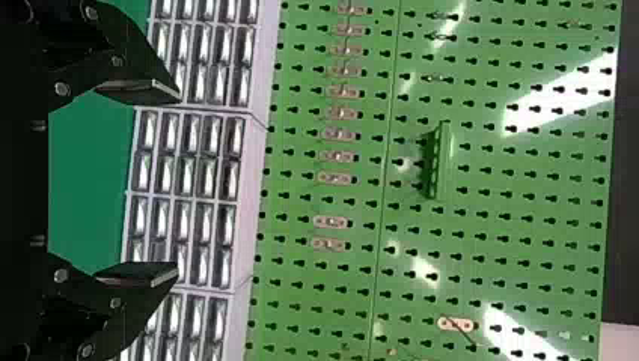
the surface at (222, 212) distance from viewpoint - 599 mm
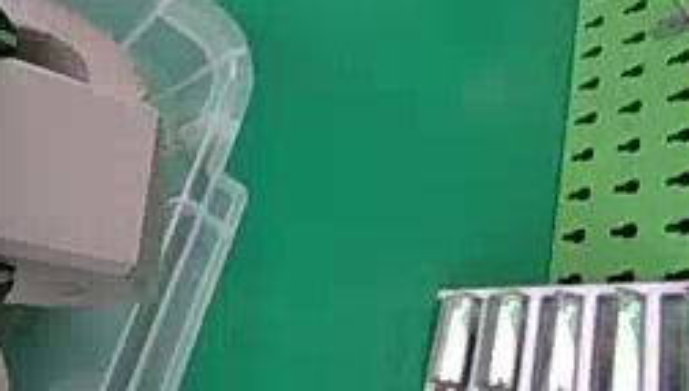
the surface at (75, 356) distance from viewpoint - 241 mm
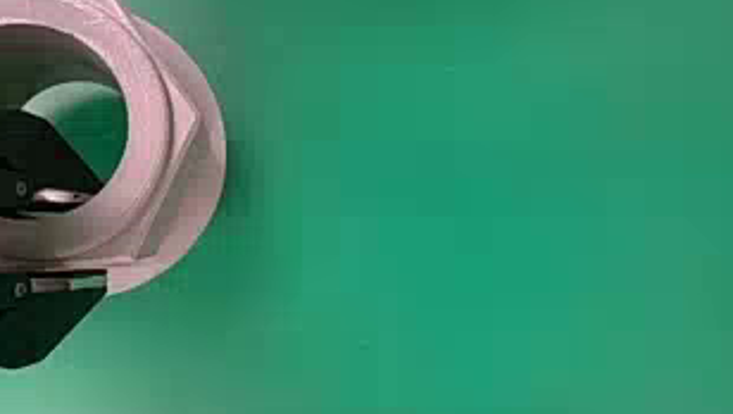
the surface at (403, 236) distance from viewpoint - 265 mm
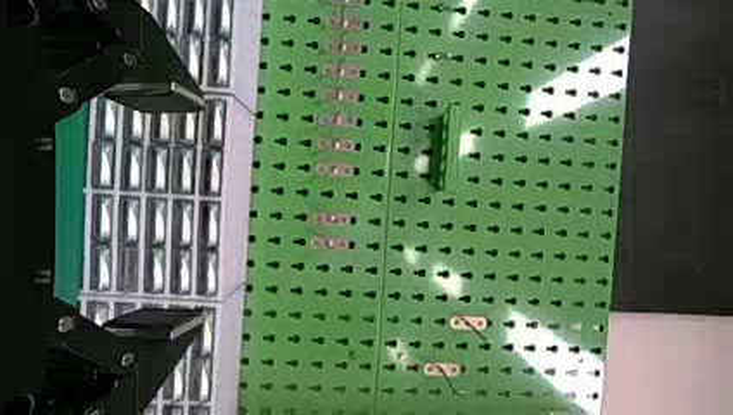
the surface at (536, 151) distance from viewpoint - 785 mm
